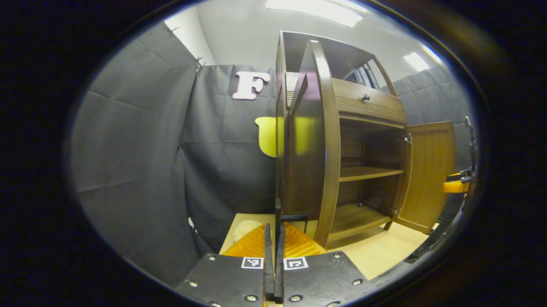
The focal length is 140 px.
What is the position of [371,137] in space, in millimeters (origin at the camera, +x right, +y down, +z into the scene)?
(580, -114, 641)

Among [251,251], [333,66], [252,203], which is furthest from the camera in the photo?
[252,203]

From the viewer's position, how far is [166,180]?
57.7cm

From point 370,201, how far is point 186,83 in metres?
1.449

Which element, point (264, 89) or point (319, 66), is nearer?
point (319, 66)

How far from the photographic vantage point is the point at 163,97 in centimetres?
51.6

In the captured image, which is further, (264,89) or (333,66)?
(264,89)

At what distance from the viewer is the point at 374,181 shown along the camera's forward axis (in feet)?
1.975

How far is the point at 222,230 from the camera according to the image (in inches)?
30.63

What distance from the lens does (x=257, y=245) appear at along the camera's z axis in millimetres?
84

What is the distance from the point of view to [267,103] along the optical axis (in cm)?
83.1

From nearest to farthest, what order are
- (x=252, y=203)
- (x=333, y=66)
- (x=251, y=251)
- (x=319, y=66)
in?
(x=251, y=251) → (x=319, y=66) → (x=333, y=66) → (x=252, y=203)

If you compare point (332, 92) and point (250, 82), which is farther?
point (250, 82)

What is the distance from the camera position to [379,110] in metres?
0.335

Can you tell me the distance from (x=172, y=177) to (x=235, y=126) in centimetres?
52.0

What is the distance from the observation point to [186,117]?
0.743 meters

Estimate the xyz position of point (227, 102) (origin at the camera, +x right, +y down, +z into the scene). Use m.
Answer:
(-0.282, -0.379, 0.783)

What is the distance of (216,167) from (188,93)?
0.618 metres

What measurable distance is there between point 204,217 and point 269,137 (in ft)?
2.470

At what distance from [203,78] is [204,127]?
16.81 inches

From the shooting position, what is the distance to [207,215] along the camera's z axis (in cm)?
76.4

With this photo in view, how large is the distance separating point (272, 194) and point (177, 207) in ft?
1.983

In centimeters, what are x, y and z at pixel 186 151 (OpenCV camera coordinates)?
(-53.8, -2.3, 74.9)
